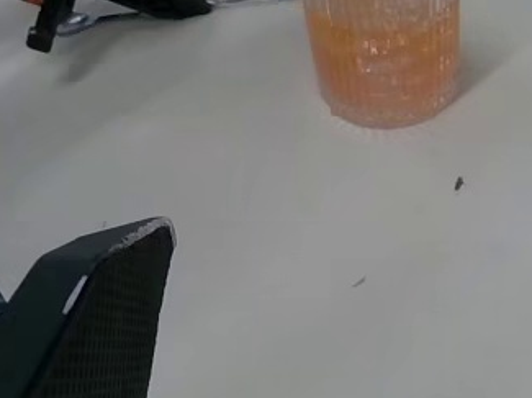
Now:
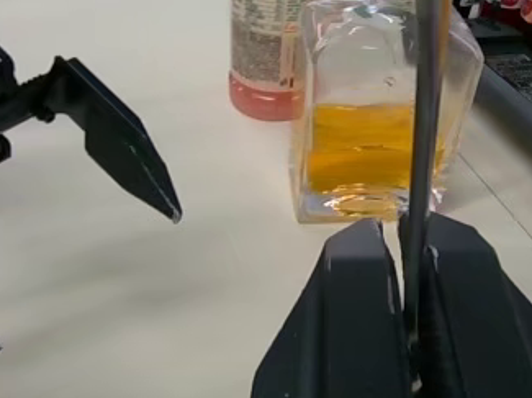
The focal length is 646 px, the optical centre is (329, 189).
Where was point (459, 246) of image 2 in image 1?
on the gripper
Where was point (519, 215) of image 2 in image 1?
out of view
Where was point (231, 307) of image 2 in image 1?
out of view
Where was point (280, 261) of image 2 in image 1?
out of view
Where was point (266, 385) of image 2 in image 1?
on the gripper
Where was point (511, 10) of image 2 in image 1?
out of view
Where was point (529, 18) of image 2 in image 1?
out of view
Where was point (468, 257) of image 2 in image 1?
on the gripper
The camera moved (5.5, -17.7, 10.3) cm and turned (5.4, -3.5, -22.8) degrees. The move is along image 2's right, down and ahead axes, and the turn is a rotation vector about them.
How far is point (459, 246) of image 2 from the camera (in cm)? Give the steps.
Same point in image 1: it moves with the camera, so can't triangulate
Estimated depth ≈ 8.0 cm
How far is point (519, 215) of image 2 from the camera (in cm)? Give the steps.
Same point in image 1: out of view, so can't triangulate
Estimated depth ≈ 40.4 cm
